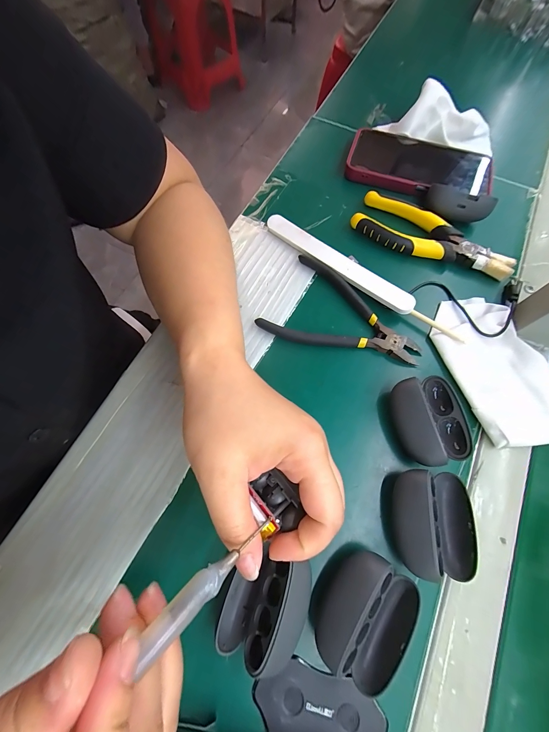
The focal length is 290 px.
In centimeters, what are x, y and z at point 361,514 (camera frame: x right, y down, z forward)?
(6.7, 11.4, 22.5)

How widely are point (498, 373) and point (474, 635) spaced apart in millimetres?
195

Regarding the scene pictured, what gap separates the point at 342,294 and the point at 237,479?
21.2 centimetres

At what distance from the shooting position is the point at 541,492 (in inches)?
11.20

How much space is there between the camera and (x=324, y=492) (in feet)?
0.474

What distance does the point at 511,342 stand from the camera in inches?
10.55

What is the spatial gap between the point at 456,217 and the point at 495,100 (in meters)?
0.444

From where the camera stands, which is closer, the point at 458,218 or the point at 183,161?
the point at 183,161

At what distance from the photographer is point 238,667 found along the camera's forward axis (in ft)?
0.656

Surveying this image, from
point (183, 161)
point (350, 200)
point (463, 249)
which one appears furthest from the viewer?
point (350, 200)

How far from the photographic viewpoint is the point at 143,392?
25.5 centimetres

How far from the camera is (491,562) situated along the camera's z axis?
213mm

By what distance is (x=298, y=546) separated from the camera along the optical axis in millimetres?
150

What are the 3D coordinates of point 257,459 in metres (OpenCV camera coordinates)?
(-0.009, 0.047, 0.149)

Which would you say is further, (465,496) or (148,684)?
(465,496)

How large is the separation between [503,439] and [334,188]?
12.46 inches

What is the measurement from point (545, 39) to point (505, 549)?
71.6 cm

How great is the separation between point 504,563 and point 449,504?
0.055 metres

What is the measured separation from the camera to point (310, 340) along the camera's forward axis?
27.0cm

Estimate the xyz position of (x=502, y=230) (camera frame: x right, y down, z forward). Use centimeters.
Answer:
(25.8, -15.4, 33.2)

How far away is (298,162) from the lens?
364 millimetres

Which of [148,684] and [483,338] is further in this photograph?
[483,338]

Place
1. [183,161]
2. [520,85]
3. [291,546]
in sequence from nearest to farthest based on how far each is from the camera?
[291,546]
[183,161]
[520,85]
